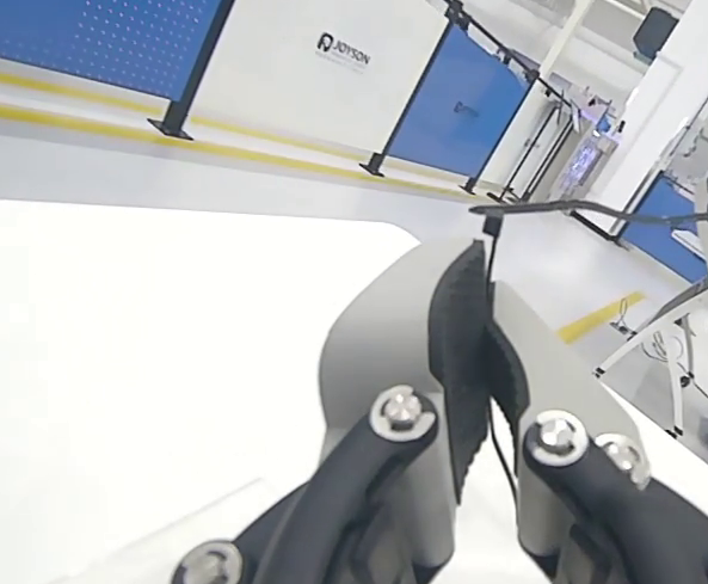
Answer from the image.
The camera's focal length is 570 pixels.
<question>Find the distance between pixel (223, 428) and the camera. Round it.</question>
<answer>Around 33 cm.</answer>
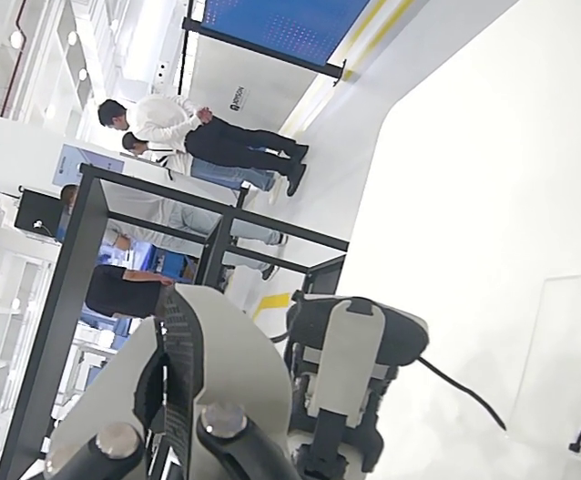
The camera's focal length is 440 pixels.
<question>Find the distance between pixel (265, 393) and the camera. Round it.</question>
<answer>Around 10 cm.</answer>
